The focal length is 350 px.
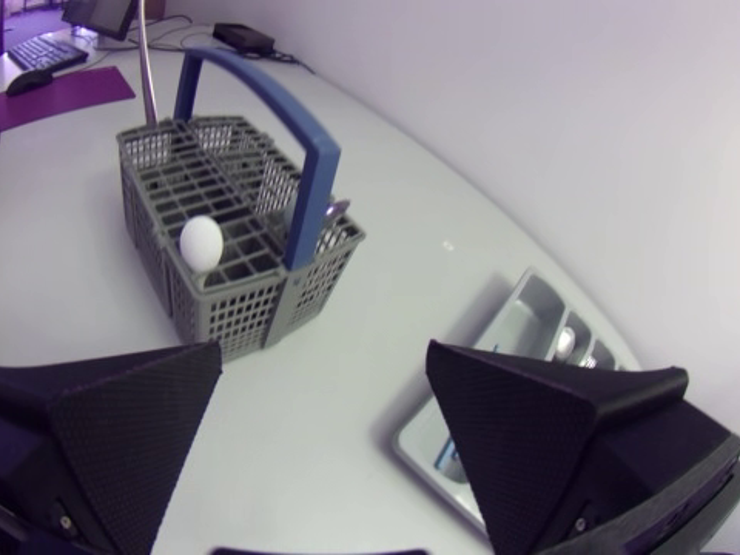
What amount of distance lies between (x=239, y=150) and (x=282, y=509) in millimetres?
319

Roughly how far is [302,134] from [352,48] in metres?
0.833

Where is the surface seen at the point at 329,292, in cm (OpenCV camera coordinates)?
(-3.7, 1.3, 31.7)

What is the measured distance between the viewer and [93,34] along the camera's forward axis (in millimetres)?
688

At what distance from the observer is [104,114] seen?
0.441 metres

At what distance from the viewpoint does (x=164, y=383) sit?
6.4 centimetres

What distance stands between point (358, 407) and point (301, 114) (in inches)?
9.88

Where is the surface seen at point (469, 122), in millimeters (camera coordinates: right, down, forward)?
(230, -339, 707)

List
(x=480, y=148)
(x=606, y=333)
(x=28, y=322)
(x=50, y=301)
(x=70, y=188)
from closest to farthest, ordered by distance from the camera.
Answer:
(x=28, y=322) < (x=50, y=301) < (x=70, y=188) < (x=606, y=333) < (x=480, y=148)

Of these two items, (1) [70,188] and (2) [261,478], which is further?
(1) [70,188]

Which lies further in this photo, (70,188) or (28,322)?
(70,188)

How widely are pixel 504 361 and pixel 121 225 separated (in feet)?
1.339

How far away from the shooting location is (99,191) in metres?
0.338

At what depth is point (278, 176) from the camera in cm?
29.9

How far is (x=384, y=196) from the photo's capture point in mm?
570

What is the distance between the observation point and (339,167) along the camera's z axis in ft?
1.905

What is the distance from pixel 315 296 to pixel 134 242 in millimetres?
203

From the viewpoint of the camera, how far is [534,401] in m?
0.058

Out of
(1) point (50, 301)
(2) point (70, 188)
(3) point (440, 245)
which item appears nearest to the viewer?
(1) point (50, 301)

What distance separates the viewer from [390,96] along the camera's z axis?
0.806 meters

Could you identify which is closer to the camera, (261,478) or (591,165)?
(261,478)

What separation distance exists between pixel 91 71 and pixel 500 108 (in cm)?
95.0

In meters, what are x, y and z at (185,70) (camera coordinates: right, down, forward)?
(-0.169, -0.196, 0.255)
